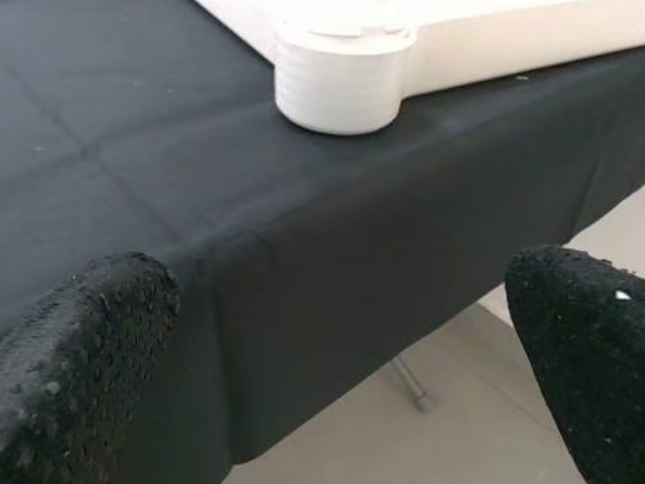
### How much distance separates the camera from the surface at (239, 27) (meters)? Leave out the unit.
0.307

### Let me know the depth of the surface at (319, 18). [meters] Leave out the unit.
0.215

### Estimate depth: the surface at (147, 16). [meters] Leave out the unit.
0.333

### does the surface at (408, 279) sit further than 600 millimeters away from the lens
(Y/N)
N

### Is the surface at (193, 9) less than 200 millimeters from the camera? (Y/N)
N

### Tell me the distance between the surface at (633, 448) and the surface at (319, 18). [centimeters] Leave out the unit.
18.6

